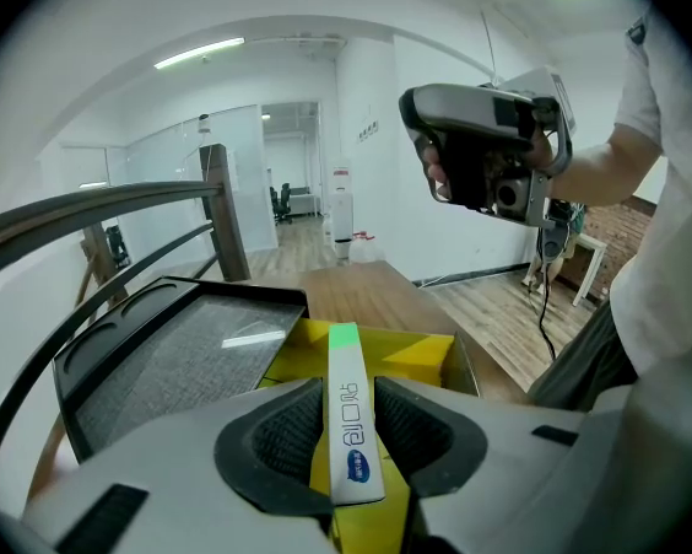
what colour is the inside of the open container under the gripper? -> yellow
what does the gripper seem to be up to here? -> picking up or placing a slim box
Estimate the distance that separates point [338, 118] and the yellow open box at pixel [419, 354]. I need it in metres. -> 3.914 meters
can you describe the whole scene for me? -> a gripper with black padded fingers is holding a slim box over an open container on a wooden surface, with a dark tray beside it. a person on the right is holding up another handheld device. behind them is a bright room with pale walls, a wood-look floor and a doorway with office chairs beyond it.
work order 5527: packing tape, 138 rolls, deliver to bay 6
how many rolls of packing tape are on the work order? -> the work order lists 138 rolls of packing tape.
Is point [367, 132] farther from the camera than the yellow open box at pixel [419, 354], or is it the other way around? -> point [367, 132]
